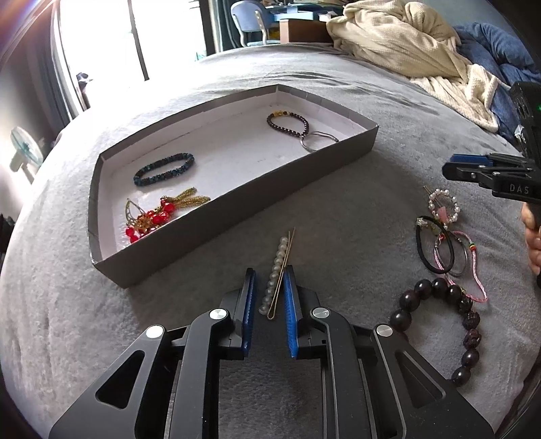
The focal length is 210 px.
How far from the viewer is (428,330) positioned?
0.094 meters

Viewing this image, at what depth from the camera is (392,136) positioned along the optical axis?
240 millimetres

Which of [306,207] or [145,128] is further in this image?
[145,128]

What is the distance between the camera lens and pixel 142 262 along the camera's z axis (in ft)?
0.384

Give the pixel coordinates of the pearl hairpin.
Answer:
(278, 270)

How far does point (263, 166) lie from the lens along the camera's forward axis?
0.662 ft

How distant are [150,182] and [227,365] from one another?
0.617 feet

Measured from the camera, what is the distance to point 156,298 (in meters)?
0.120

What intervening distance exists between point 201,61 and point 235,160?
0.859 metres

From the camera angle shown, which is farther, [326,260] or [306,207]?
[306,207]

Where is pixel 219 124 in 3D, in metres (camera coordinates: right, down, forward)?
(-0.073, -0.142, 0.268)

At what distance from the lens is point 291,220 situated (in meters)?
0.158

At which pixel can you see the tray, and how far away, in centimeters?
(237, 216), 14.9 centimeters

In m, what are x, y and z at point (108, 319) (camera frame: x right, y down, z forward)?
(-0.120, 0.072, 0.107)

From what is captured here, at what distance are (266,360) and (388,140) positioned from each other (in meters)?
0.279

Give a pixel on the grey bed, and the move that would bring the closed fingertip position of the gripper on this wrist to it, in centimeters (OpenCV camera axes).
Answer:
(338, 209), offset (5.5, -4.6, 3.3)

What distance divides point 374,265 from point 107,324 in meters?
0.200

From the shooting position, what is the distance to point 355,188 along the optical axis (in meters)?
0.178

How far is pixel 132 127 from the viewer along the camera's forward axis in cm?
31.1

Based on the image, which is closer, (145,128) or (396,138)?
(145,128)
